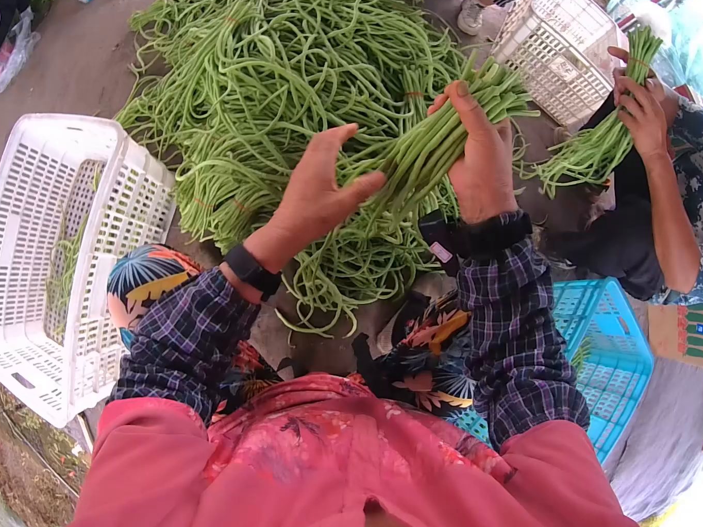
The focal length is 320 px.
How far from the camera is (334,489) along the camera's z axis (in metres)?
0.195

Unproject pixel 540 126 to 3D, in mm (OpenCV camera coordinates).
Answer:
(707, -503, 935)

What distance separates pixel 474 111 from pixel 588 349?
102.3 cm

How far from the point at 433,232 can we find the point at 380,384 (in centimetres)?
25.4

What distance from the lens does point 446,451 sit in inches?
8.68

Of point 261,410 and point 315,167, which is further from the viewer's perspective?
point 261,410

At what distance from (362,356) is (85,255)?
51.5 cm

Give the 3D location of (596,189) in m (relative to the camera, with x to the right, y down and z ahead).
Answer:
(0.892, -0.266, 0.865)

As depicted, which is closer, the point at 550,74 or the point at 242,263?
the point at 242,263

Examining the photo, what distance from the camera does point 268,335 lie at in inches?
28.80

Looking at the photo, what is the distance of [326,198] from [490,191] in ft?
0.497

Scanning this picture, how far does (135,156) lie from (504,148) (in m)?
0.620

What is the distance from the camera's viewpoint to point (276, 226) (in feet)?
0.950

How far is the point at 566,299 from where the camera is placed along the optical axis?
645mm

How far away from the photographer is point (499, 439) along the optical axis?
9.58 inches

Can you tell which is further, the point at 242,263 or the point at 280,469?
the point at 242,263

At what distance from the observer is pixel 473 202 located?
0.921 ft

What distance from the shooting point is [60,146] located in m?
0.547

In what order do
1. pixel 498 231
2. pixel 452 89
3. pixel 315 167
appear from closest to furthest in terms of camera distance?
pixel 452 89, pixel 498 231, pixel 315 167

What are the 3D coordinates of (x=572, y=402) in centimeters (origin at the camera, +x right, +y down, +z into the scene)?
(21.1, 12.8, 22.2)

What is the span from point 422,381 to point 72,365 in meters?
0.619

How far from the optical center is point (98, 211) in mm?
402

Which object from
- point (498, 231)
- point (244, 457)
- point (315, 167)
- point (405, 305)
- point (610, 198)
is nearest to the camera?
point (244, 457)
